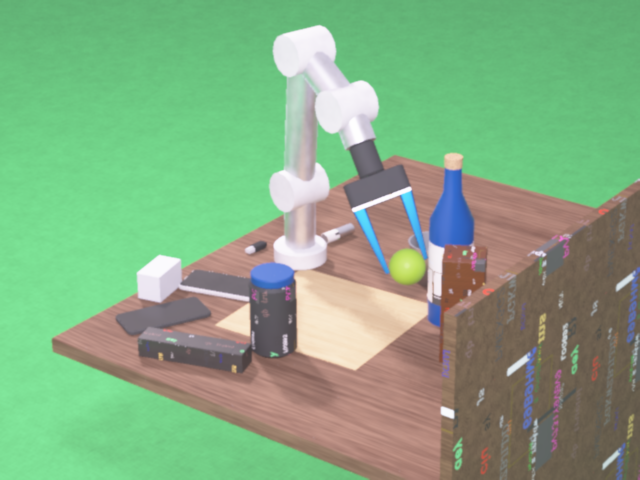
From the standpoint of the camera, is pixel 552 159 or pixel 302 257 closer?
pixel 302 257

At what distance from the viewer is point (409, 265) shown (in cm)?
272.3

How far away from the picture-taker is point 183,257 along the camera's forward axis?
4741 millimetres

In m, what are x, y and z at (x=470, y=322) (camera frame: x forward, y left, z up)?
(2.203, -0.206, -0.113)

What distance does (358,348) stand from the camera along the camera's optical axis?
2.698 m

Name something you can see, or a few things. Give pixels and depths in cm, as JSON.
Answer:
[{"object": "block", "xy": [159, 278], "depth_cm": 283.9}]

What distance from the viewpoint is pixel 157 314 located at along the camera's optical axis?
2.800 m

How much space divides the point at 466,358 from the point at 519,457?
0.966 feet

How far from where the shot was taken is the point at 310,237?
2968 mm

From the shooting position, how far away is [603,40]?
657.0 centimetres

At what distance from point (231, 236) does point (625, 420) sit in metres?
2.284

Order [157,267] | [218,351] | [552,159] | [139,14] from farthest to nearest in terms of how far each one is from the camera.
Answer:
[139,14]
[552,159]
[157,267]
[218,351]

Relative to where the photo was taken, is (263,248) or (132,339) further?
(263,248)

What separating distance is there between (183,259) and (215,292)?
1.865 m

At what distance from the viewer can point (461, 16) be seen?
6887mm

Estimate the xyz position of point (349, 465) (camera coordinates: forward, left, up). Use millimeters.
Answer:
(2407, -44, -337)

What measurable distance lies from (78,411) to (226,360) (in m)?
1.415

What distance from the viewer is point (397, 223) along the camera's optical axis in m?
3.159
